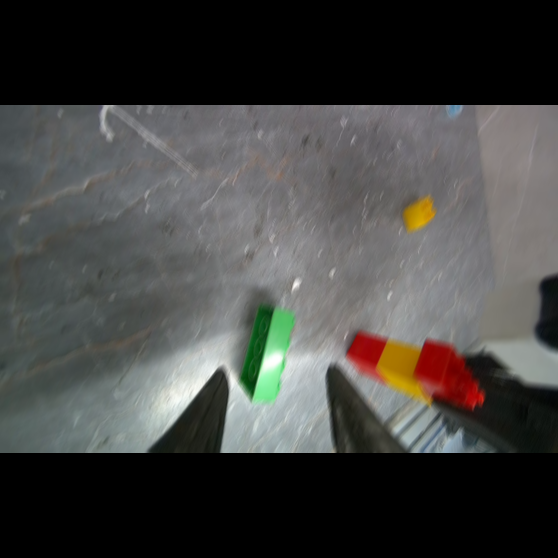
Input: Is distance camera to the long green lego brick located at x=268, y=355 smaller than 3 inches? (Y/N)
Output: N
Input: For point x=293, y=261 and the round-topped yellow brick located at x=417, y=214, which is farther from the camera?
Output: The round-topped yellow brick located at x=417, y=214
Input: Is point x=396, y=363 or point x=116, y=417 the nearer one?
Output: Point x=116, y=417
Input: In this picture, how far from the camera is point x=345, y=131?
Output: 9.6 inches
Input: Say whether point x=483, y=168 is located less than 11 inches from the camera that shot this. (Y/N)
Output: N
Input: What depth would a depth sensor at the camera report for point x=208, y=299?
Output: 6.1 inches
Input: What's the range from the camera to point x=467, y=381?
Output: 5.4 inches
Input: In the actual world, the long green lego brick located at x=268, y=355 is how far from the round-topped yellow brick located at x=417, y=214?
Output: 11.6 inches
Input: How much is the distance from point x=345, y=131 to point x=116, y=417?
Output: 13.3 inches
